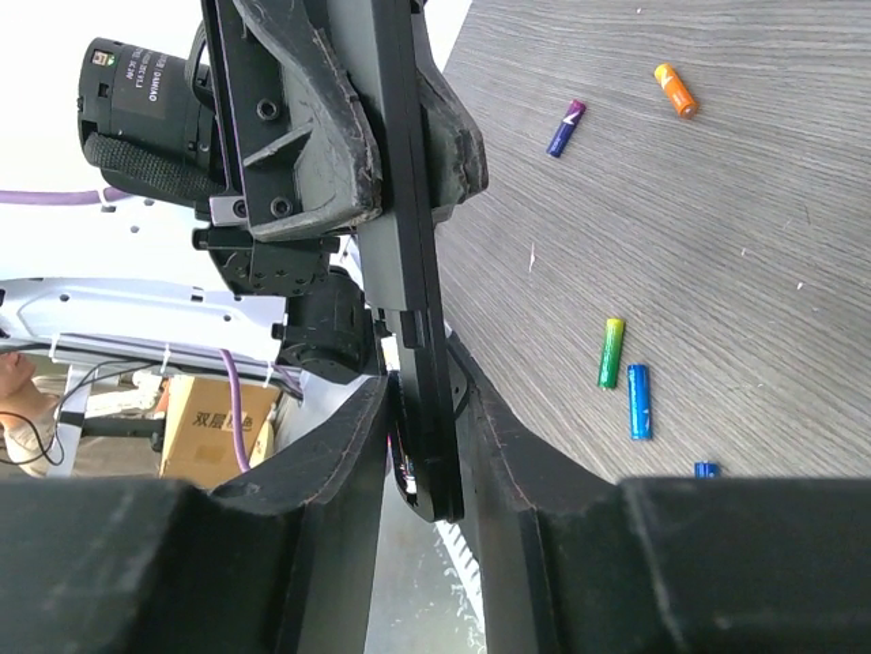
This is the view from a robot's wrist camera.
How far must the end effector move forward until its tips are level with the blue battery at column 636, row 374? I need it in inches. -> About 3.6 in along the axis.
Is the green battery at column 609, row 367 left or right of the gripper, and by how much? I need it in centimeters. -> Roughly 10.6 cm to the right.
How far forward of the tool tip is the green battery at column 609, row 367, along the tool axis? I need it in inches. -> 4.2 in forward.
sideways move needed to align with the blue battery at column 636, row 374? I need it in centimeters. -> Looks like 11.5 cm to the right.
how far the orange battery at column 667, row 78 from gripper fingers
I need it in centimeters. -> 28.3 cm in a straight line.
